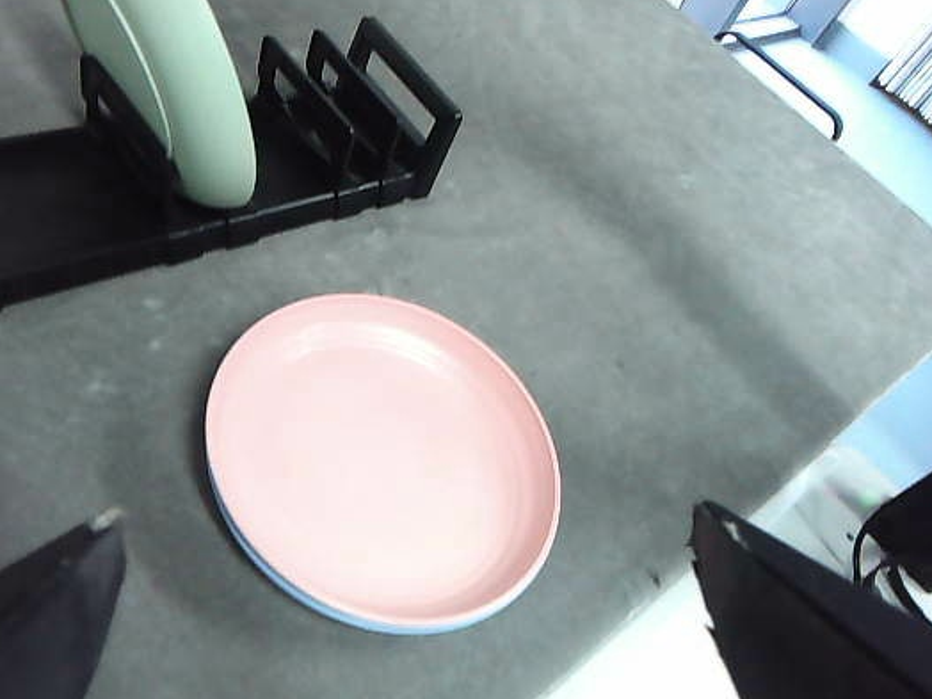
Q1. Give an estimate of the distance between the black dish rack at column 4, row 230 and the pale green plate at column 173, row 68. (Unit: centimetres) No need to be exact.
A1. 17 cm

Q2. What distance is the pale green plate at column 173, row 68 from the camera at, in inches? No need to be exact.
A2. 15 in

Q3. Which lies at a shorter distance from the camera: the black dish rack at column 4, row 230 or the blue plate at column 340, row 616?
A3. The blue plate

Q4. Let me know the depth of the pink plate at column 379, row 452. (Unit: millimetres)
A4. 464 mm

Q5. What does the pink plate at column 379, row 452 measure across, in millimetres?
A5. 202 mm

